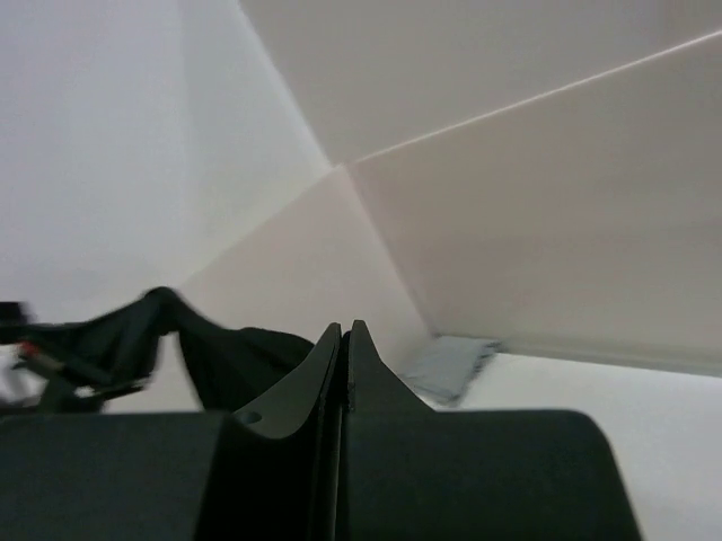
Query: At which pixel can you see a small grey cloth, and how far away, in metres? Don't guess: give null if it isn't shown.
Result: column 451, row 365, 1.052 meters
Query: what is distance of the spot at column 552, row 400 to the camera
Give it in metres. Leave out the unit.
Result: 0.862
Query: Work out how far the spot at column 280, row 234 is from the camera's viewpoint. Give it in metres. Leave out the unit.
Result: 0.961
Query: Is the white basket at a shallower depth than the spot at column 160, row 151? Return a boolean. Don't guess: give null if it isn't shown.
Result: null
